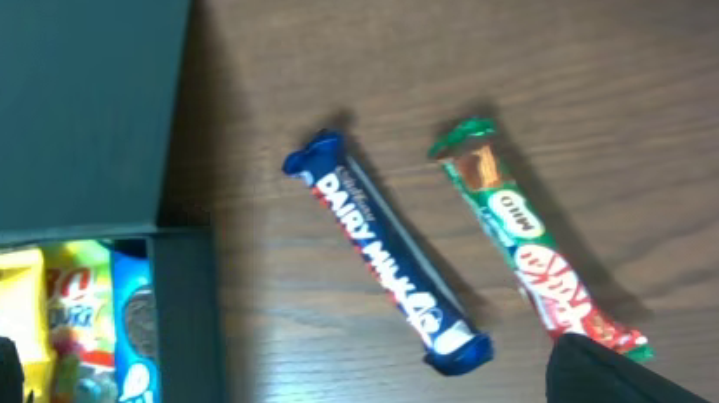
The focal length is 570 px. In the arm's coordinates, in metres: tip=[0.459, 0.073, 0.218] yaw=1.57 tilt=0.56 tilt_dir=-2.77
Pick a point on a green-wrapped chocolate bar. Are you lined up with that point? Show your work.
Green-wrapped chocolate bar: at (464, 151)
Where the gripper would land: (369, 274)
Offset right in the picture ≈ 0.050 m
Offset up in the picture ≈ 0.064 m
Picture right, in the arm's axes = (cos(yaw), sin(yaw)) = (cos(1.57), sin(1.57)) = (0.001, 1.000)
Picture up, in the arm's axes = (-sin(yaw), cos(yaw)) = (-1.000, 0.001)
Move = offset right × picture right + offset up × picture up = 0.050 × (0.001, 1.000) + 0.064 × (-1.000, 0.001) = (-0.064, 0.050) m
Target = tip + move = (0.459, 0.073) + (-0.064, 0.050) = (0.395, 0.123) m
Distance to move = √((-0.064)² + 0.050²) = 0.081 m
Lined up (within 0.02 m)? 0.081 ≥ 0.02, so no
